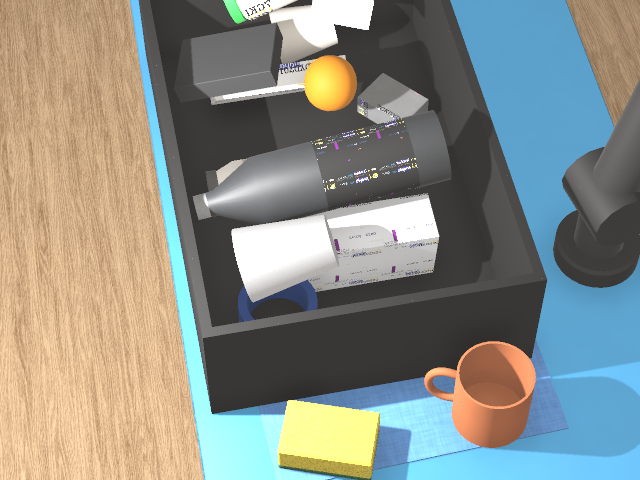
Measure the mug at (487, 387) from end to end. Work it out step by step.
Physical size ~ 11.7 cm
Opposite edges: (463, 354), (521, 432)
Size in pixels = sqrt((521 - 463)**2 + (432 - 354)**2) = 97 px
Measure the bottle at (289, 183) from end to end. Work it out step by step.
Physical size ~ 31.1 cm
Opposite edges: (195, 208), (445, 143)
Size in pixels = sqrt((445 - 195)**2 + (208 - 143)**2) = 258 px
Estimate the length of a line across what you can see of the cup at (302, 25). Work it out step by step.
Physical size ~ 6.6 cm
Opposite edges: (298, 6), (310, 54)
Size in pixels = sqrt((310 - 298)**2 + (54 - 6)**2) = 49 px
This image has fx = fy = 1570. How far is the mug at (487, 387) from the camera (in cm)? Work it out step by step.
Depth = focal length * physical size / size in pixels = 1570 * 11.7 / 97 = 189.4 cm
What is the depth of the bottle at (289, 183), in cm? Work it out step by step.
Depth = focal length * physical size / size in pixels = 1570 * 31.1 / 258 = 189.3 cm
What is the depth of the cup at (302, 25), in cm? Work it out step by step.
Depth = focal length * physical size / size in pixels = 1570 * 6.6 / 49 = 211.5 cm
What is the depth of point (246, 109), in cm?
218.1
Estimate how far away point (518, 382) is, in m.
1.89
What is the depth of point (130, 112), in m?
3.00
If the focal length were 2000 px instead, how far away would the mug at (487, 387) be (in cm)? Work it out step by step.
Depth = focal length * physical size / size in pixels = 2000 * 11.7 / 97 = 241.2 cm
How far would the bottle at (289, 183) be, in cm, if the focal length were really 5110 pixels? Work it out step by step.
Depth = focal length * physical size / size in pixels = 5110 * 31.1 / 258 = 616.0 cm
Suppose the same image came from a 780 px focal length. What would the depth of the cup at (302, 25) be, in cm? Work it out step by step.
Depth = focal length * physical size / size in pixels = 780 * 6.6 / 49 = 105.1 cm
